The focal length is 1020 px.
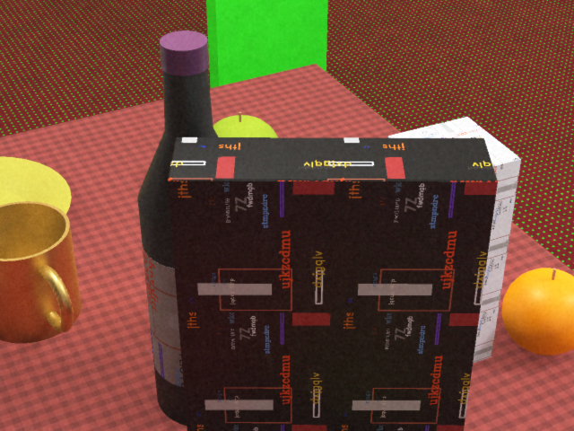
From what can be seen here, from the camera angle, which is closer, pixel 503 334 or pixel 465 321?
pixel 465 321

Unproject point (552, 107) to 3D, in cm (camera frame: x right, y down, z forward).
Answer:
(72.8, -29.7, 279.9)

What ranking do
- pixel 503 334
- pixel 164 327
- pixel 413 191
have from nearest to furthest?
1. pixel 413 191
2. pixel 164 327
3. pixel 503 334

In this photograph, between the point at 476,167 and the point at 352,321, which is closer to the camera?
the point at 476,167

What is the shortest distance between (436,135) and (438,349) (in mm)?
183

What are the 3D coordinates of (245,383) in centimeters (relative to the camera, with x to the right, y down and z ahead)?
(-2.7, 11.0, 66.5)

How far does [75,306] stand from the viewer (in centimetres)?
87.3

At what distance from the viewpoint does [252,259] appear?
0.61m

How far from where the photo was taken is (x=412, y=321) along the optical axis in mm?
634

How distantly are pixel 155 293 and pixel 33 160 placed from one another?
43.7cm

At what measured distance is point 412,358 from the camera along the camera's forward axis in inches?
25.66

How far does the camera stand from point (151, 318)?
2.431ft

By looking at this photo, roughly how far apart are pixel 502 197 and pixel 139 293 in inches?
13.50

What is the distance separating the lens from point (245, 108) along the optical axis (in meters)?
1.19

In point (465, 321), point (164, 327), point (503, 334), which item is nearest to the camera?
point (465, 321)

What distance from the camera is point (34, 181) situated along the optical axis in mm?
1039

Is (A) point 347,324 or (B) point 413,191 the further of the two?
(A) point 347,324

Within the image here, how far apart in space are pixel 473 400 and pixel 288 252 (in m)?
0.27

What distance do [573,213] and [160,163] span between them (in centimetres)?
186.0

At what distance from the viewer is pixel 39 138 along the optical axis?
113.5cm

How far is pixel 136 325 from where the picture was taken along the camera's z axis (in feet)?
2.86

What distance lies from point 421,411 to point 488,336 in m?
0.16

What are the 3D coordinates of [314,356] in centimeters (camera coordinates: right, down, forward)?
(1.7, 9.0, 65.1)
